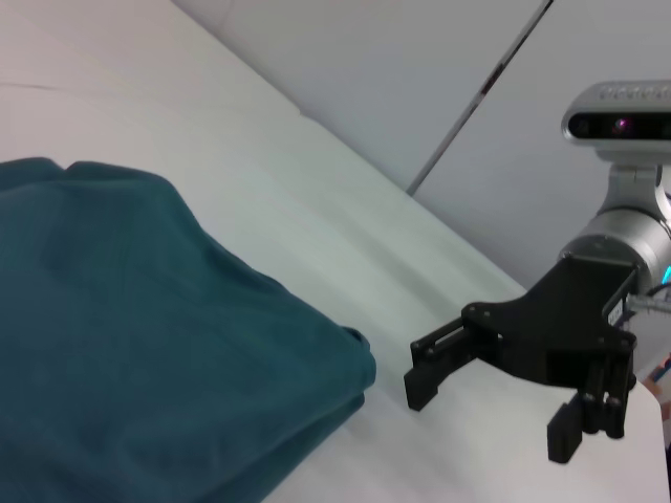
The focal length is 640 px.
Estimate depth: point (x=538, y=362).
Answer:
31.5 cm
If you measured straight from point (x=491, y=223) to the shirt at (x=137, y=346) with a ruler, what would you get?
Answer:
60.7 cm
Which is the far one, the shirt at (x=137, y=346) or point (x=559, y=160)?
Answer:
point (x=559, y=160)
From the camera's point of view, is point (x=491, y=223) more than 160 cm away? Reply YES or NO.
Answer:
NO
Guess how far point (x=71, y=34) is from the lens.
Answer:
62.2 cm
